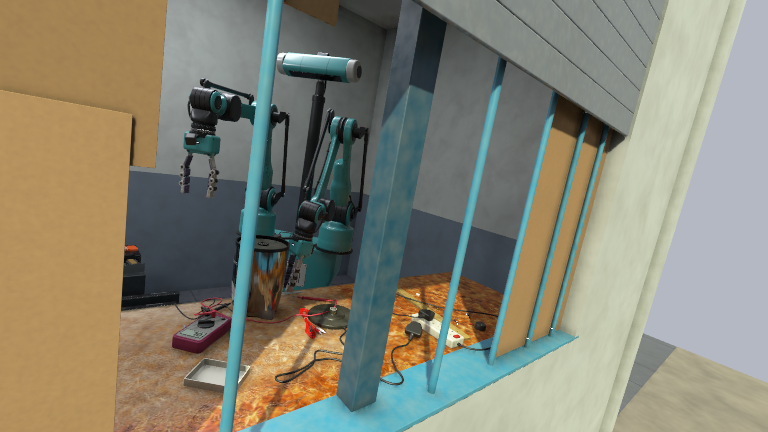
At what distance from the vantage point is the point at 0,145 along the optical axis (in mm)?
278

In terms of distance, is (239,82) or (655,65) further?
(239,82)

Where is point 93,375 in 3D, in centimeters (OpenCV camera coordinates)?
(-30.3, 16.6, 35.5)

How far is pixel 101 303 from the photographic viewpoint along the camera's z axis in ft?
1.13

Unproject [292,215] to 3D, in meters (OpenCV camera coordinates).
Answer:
(-0.833, -0.005, 3.096)

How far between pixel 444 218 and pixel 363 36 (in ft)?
6.12

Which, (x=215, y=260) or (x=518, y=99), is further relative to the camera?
(x=215, y=260)

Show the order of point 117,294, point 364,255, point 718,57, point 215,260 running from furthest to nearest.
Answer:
point 215,260 → point 718,57 → point 364,255 → point 117,294

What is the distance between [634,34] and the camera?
0.94 meters

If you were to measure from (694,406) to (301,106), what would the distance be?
3.63 m

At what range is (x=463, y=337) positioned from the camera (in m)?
1.01

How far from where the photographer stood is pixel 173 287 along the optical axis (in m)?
2.60

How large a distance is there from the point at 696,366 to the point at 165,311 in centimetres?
396.2

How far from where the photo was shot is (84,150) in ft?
1.02

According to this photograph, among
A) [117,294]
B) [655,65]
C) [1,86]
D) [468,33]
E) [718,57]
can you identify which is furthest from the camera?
[718,57]

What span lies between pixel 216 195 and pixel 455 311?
215.7cm

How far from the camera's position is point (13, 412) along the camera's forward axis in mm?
321

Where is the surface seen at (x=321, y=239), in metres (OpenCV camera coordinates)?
(-0.266, 0.100, 1.446)

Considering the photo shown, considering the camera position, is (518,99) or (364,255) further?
(518,99)

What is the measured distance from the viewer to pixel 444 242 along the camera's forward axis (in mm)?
2675

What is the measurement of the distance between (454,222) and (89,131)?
96.04 inches

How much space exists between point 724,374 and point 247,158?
4.34 meters

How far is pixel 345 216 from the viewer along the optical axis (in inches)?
55.98
